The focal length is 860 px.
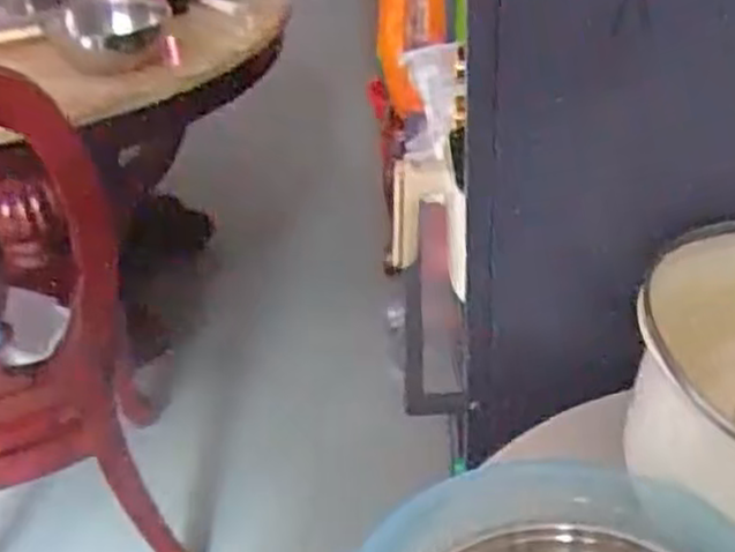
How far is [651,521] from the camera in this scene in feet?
1.755

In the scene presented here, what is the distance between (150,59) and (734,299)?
44.46 inches

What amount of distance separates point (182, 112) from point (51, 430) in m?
0.597

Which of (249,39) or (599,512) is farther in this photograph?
(249,39)

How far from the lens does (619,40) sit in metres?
0.631

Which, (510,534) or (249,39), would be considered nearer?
(510,534)

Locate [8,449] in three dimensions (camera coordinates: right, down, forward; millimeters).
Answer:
(-520, 254, 1353)

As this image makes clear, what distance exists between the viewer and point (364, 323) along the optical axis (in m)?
2.070

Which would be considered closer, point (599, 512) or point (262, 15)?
point (599, 512)

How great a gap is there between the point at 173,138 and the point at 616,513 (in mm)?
1306

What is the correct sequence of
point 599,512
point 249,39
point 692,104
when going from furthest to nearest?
point 249,39, point 692,104, point 599,512

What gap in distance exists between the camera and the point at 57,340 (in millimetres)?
1259

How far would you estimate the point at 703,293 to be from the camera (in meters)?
0.607

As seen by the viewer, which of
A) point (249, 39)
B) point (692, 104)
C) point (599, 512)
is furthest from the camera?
point (249, 39)

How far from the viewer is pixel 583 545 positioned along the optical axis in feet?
1.799

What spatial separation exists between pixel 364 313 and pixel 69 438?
0.844 m

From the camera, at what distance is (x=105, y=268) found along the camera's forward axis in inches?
70.63

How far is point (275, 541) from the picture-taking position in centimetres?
204.5

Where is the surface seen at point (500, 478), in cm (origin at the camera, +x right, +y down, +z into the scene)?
(8.7, 13.1, 55.6)

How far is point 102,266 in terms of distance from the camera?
5.943 ft

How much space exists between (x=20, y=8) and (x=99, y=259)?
1.618ft

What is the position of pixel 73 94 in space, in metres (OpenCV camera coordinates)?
(-0.504, -0.317, 1.566)

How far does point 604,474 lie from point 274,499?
1670mm
